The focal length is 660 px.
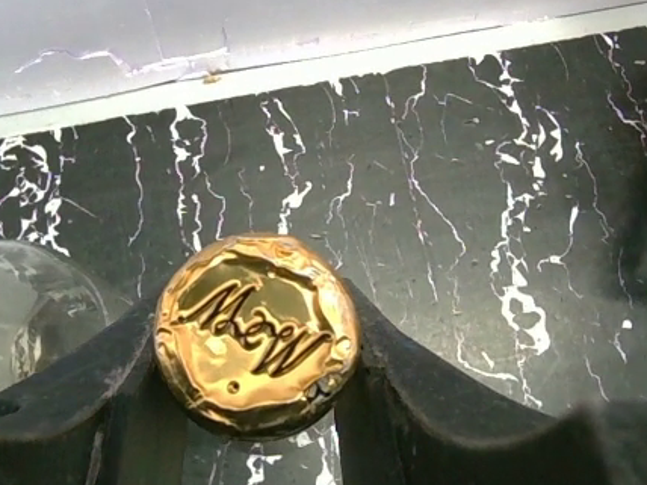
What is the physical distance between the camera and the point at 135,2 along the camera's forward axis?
1.166 ft

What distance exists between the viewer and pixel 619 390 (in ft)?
1.358

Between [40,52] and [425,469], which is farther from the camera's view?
[40,52]

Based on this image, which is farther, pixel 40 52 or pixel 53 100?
pixel 53 100

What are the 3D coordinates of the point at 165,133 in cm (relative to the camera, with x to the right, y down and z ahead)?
(-10.5, -7.2, 42.4)

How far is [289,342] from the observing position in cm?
9.5

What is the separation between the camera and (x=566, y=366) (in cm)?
41.4

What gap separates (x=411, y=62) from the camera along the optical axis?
0.447 m

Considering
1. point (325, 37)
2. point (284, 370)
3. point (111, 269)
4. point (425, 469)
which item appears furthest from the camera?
point (325, 37)

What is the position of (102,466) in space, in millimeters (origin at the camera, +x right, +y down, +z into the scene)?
(-23, 23, 67)

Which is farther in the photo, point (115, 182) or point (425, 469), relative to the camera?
point (115, 182)

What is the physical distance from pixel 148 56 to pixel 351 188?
0.512 feet

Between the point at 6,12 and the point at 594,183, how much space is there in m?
0.374

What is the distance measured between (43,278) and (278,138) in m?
0.210

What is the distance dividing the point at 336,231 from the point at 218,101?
0.386ft

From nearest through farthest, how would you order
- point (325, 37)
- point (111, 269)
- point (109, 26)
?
point (109, 26), point (111, 269), point (325, 37)

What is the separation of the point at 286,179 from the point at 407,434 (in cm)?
36.1

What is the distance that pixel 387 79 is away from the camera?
443 millimetres

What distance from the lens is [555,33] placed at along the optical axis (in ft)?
1.506

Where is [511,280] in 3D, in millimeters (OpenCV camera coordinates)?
(117, 23, 422)

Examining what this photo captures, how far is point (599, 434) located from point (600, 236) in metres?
0.429

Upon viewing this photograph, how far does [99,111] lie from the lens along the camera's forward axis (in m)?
0.423

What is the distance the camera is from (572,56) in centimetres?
45.7
